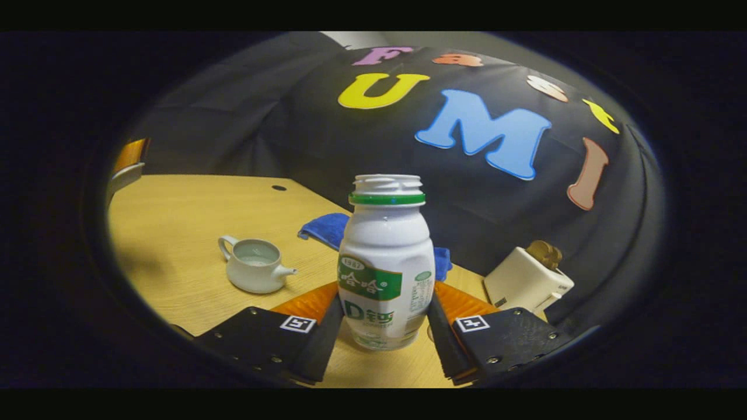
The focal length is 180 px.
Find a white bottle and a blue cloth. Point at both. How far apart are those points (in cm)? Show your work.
White bottle: pixel (386, 256), depth ≈ 8.3 cm
Blue cloth: pixel (325, 228), depth ≈ 40.4 cm
Difference across the image ≈ 12.0 cm
Depth difference = 40.4 − 8.3 = 32.1 cm
Straight-line distance = √(difference across the image² + depth difference²) = √(12.0² + 32.1²) = 34.3 cm
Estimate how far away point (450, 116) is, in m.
0.376
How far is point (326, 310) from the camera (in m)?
0.092
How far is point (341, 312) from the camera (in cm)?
11.3
